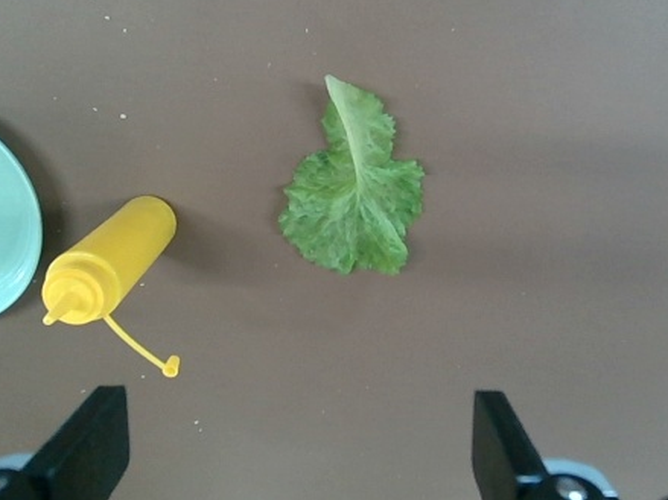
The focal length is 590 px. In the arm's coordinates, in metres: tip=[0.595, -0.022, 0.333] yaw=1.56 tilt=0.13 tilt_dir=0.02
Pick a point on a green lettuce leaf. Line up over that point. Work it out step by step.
Green lettuce leaf: pixel (352, 195)
Where the gripper would land: (325, 164)
Offset right in the picture ≈ 0.021 m
Offset up in the picture ≈ -0.023 m
Picture right, in the arm's axes = (cos(yaw), sin(yaw)) = (cos(1.56), sin(1.56)) = (0.011, 1.000)
Picture up, in the arm's axes = (-sin(yaw), cos(yaw)) = (-1.000, 0.011)
Move = offset right × picture right + offset up × picture up = 0.021 × (0.011, 1.000) + (-0.023) × (-1.000, 0.011) = (0.023, 0.021) m
New position = tip + move = (0.595, -0.022) + (0.023, 0.021) = (0.618, -0.001) m
Distance to move = √(0.023² + 0.021²) = 0.031 m
Already lined up (within 0.02 m)? 0.031 ≥ 0.02, so no
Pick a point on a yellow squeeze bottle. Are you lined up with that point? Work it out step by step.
Yellow squeeze bottle: pixel (89, 278)
Where the gripper would land: (325, 164)
Offset right in the picture ≈ -0.142 m
Offset up in the picture ≈ -0.041 m
Picture right, in the arm's axes = (cos(yaw), sin(yaw)) = (cos(1.56), sin(1.56)) = (0.011, 1.000)
Picture up, in the arm's axes = (-sin(yaw), cos(yaw)) = (-1.000, 0.011)
Move = offset right × picture right + offset up × picture up = -0.142 × (0.011, 1.000) + (-0.041) × (-1.000, 0.011) = (0.039, -0.142) m
New position = tip + move = (0.595, -0.022) + (0.039, -0.142) = (0.634, -0.164) m
Distance to move = √(0.039² + (-0.142)²) = 0.147 m
Lined up (within 0.02 m)? 0.147 ≥ 0.02, so no
